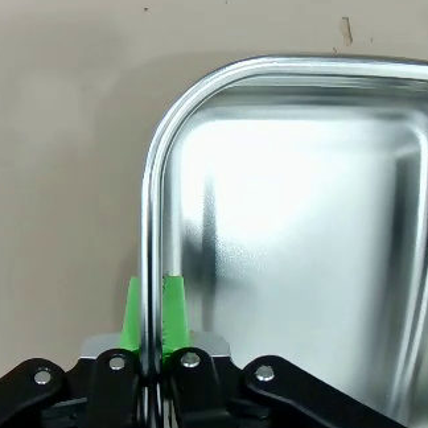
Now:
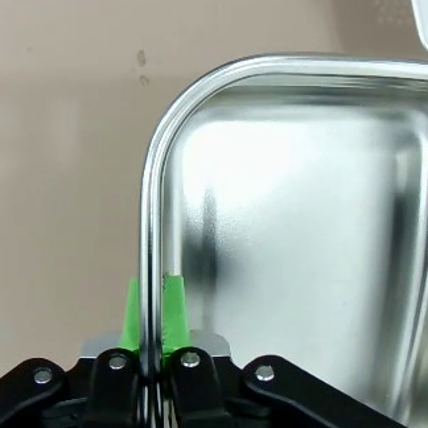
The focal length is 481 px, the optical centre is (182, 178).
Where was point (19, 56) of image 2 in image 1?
[119, 17]
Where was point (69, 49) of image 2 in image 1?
[218, 5]
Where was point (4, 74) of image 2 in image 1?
[91, 54]
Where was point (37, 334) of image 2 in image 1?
out of view
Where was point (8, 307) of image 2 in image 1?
out of view
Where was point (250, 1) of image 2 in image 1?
out of view
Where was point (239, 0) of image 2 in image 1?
out of view
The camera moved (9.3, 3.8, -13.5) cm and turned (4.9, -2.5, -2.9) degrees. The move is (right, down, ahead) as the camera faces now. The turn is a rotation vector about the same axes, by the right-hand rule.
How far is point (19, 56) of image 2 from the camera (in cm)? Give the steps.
Match in image 1: (119, 17)
Lens distortion: too large to triangulate
Estimated depth ≈ 28.9 cm
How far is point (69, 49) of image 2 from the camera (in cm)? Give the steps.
Match in image 1: (218, 5)
Lens distortion: too large to triangulate
Estimated depth ≈ 29.1 cm
